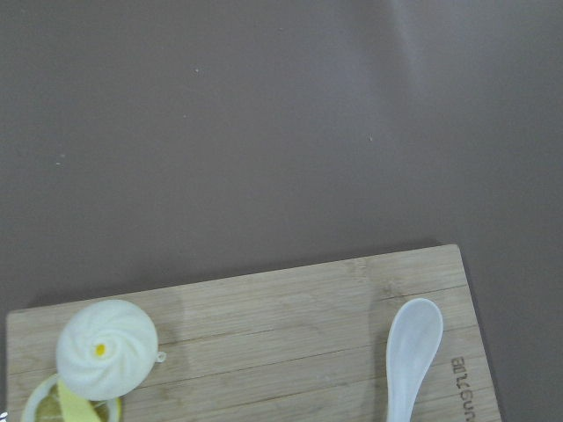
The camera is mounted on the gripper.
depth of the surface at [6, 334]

Looking through the camera, the surface at [6, 334] is about 10.4 in away.

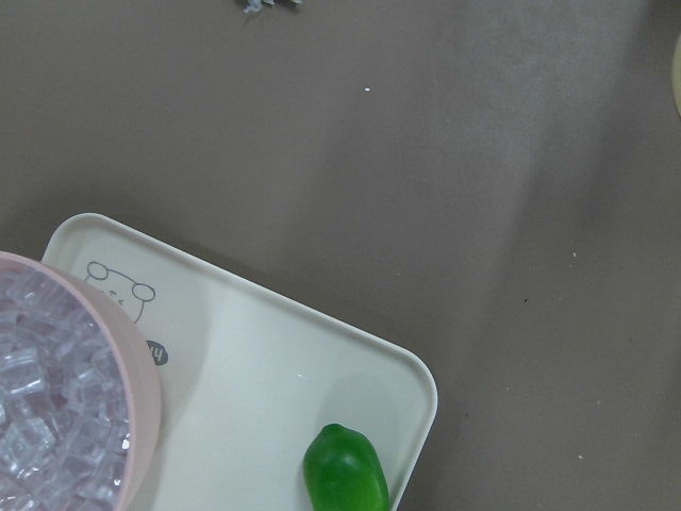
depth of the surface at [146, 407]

Looking through the camera, the surface at [146, 407] is about 11.2 in away.

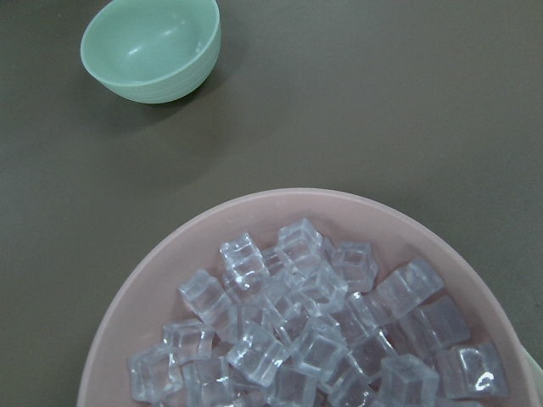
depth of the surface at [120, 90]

Looking through the camera, the surface at [120, 90] is about 13.6 in away.

